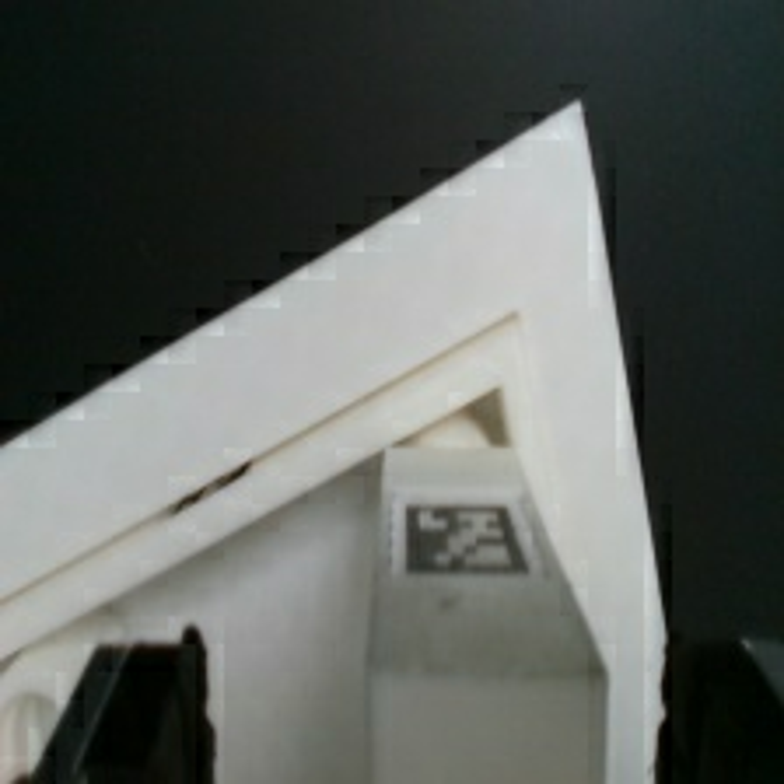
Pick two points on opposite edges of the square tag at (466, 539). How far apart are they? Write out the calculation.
Physical size ≈ 2.0 cm
Opposite edges: (407, 539), (519, 539)
Size in the image = 519 − 407 = 112 px
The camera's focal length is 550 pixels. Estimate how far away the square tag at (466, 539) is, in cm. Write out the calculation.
Distance from the camera = focal length × physical size / size in the image = 550 × 2.0 / 112 = 9.8 cm
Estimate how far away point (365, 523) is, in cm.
15.3
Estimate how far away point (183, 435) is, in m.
0.125
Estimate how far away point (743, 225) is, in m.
0.141
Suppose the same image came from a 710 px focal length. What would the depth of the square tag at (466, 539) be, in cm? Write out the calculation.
Distance from the camera = focal length × physical size / size in the image = 710 × 2.0 / 112 = 12.7 cm
